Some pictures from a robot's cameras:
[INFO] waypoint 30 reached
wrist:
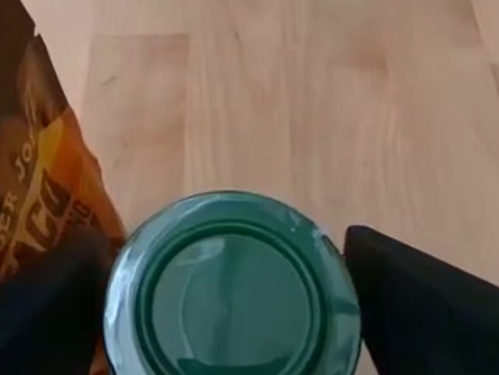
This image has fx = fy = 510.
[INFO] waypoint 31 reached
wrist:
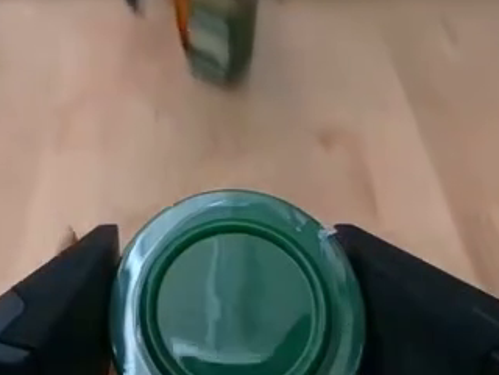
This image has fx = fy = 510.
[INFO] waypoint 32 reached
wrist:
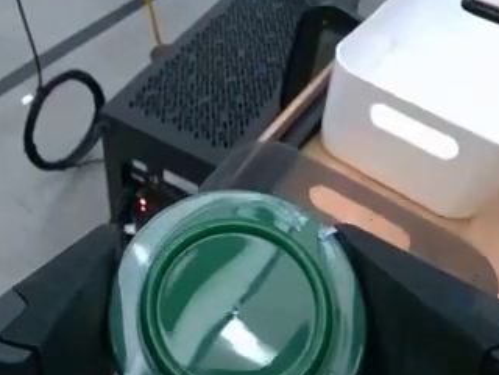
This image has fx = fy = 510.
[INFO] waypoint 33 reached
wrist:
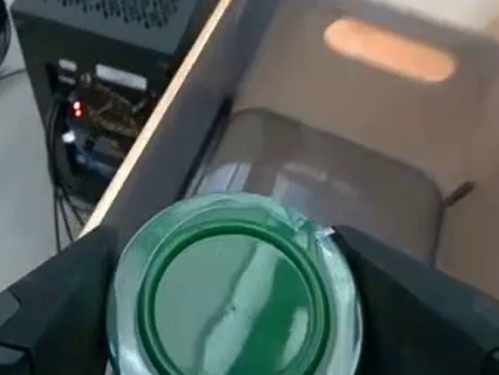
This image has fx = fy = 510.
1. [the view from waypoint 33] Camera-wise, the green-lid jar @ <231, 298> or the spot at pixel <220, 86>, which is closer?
The green-lid jar @ <231, 298>
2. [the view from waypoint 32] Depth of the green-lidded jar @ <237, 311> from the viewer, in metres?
About 0.083 meters
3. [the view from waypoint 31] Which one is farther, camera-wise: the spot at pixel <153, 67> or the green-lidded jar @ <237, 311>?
The spot at pixel <153, 67>
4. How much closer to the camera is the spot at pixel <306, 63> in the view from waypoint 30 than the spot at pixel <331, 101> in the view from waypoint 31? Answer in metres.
0.173 meters
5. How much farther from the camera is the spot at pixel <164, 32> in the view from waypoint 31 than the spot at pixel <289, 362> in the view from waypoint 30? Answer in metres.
0.368 meters
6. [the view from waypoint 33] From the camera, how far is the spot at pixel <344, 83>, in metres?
About 0.252 meters
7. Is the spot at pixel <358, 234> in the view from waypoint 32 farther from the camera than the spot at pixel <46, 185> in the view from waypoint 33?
No
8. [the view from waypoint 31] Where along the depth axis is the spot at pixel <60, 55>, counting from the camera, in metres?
About 0.420 meters
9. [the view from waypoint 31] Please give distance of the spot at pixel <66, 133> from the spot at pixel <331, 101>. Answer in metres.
About 0.210 meters
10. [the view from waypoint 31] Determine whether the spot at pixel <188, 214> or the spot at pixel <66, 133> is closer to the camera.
The spot at pixel <188, 214>
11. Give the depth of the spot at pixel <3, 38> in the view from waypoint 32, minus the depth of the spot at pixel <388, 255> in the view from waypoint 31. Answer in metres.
1.636 meters
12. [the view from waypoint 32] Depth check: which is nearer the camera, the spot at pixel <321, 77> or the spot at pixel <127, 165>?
The spot at pixel <321, 77>
